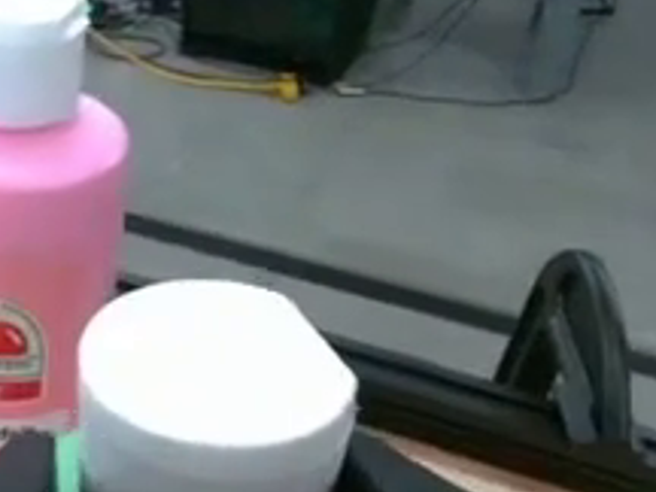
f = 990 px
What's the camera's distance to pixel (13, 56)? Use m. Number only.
0.177
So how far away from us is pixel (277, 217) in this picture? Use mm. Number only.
2163
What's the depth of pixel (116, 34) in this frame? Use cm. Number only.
292.2
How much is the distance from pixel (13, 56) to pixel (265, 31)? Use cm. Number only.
286.1
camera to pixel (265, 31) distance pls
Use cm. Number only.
297.4
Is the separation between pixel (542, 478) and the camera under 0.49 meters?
Yes
